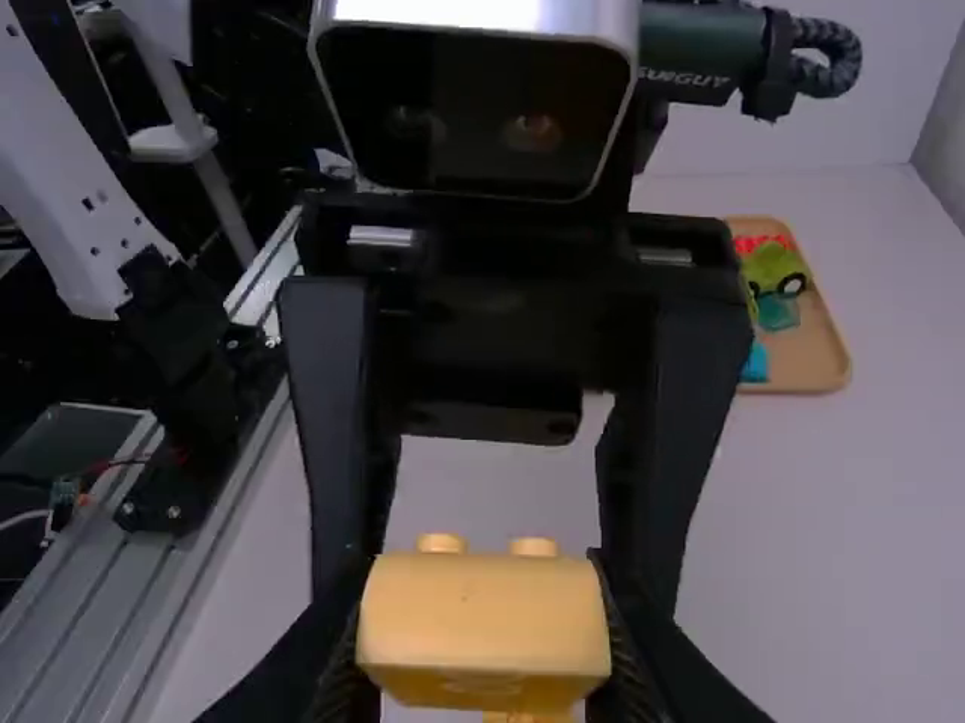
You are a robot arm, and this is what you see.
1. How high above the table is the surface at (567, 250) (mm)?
327
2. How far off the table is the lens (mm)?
402
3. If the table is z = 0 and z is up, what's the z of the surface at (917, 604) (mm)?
0
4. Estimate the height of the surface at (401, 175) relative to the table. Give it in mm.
353
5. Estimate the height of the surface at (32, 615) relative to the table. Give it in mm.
20
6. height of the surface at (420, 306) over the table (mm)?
320
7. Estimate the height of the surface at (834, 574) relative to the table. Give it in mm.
0
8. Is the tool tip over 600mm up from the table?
No.
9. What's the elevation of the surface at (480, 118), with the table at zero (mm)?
365
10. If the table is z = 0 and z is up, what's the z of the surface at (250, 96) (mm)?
336
